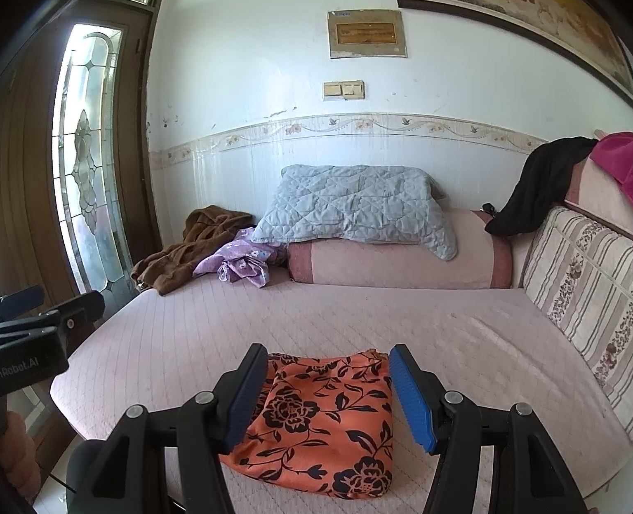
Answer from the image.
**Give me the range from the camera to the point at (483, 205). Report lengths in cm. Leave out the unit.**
90.2

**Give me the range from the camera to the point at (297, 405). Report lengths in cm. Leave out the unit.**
32.2

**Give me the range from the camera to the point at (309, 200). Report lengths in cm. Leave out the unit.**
81.1

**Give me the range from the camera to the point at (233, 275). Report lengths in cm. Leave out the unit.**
81.6

